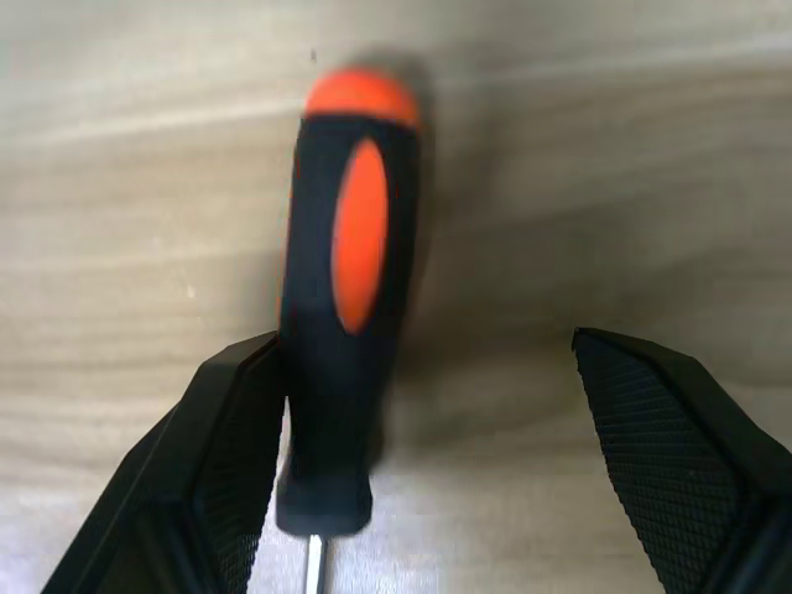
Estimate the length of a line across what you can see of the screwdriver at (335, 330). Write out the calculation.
Physical span ≈ 2.3 cm
Endpoints: (280, 326), (397, 336)
Apparent span = √((397 − 280)² + (336 − 326)²) = 117 px
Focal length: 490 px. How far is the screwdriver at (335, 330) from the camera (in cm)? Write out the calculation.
Distance from the camera = focal length × physical span / apparent span = 490 × 2.3 / 117 = 9.6 cm
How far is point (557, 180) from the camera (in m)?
0.112
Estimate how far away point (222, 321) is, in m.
0.120
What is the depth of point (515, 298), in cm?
11.2
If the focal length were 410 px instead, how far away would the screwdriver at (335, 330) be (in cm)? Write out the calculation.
Distance from the camera = focal length × physical span / apparent span = 410 × 2.3 / 117 = 8.1 cm
